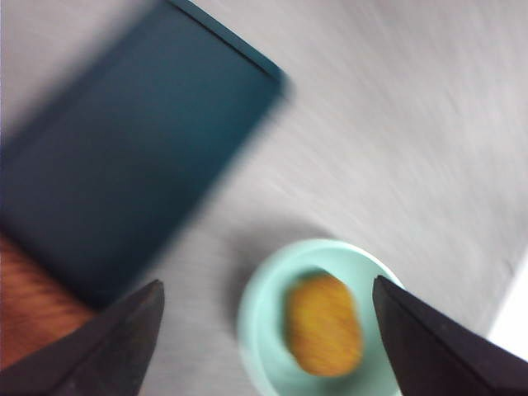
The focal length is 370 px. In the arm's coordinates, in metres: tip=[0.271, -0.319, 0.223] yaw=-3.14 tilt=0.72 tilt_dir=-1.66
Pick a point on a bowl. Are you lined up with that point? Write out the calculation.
Bowl: at (274, 370)
Going straight down, the gripper lands at: (254, 319)
Error right in the image ≈ 0.017 m
Error up in the image ≈ -0.039 m
Image right, in the arm's axes = (cos(yaw), sin(yaw)) = (cos(-3.14), sin(-3.14)) = (-1.000, -0.002)
Image up, in the arm's axes = (-sin(yaw), cos(yaw)) = (0.002, -1.000)
Move = error right × image right + error up × image up = 0.017 × (-1.000, -0.002) + (-0.039) × (0.002, -1.000) = (-0.017, 0.039) m
Goal = tip + move = (0.271, -0.319) + (-0.017, 0.039) = (0.254, -0.280) m
Length of the move = √((-0.017)² + 0.039²) = 0.043 m
Lined up (within 0.02 m)? 0.043 ≥ 0.02, so no
